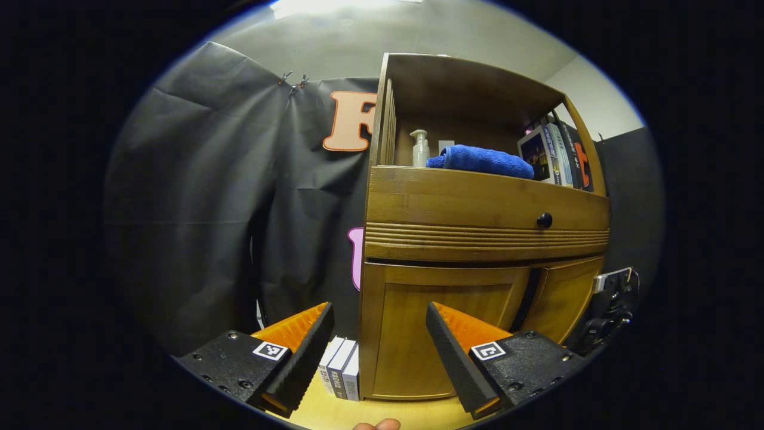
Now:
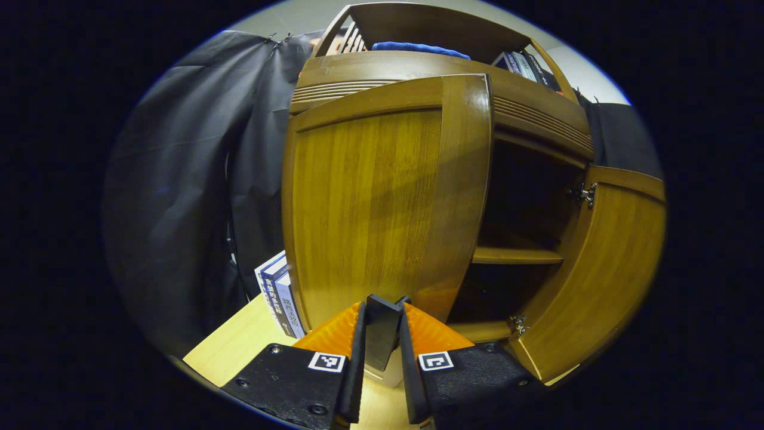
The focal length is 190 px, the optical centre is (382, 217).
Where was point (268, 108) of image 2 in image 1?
[292, 184]
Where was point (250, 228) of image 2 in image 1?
[282, 312]
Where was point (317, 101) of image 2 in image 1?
[401, 248]
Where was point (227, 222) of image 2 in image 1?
[256, 305]
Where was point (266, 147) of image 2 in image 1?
[295, 233]
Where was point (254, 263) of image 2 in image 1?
hidden
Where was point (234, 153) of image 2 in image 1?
[259, 237]
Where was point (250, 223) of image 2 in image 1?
[282, 308]
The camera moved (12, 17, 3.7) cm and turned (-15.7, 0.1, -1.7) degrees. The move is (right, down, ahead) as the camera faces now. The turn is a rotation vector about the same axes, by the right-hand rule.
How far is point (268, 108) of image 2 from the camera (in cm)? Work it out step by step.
In image 1: (292, 184)
Lens distortion: too large to triangulate
Depth by eye ≈ 49.9 cm
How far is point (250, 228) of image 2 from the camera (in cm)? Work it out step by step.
In image 1: (282, 312)
Lens distortion: too large to triangulate
Depth by eye ≈ 57.9 cm
